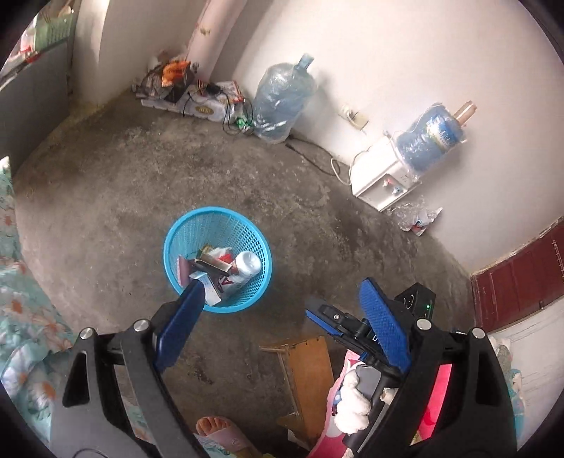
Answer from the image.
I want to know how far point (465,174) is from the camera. Point (465,174) has a depth from the camera of 110.6 centimetres.
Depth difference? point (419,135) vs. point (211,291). The range offset of point (419,135) beyond point (211,291) is 44.7 centimetres.
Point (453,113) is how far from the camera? The distance from the camera to point (453,113) is 88.5 centimetres.
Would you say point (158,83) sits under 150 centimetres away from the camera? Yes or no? yes
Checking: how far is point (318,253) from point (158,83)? From point (318,253) to point (158,83) it is 103.9 centimetres.
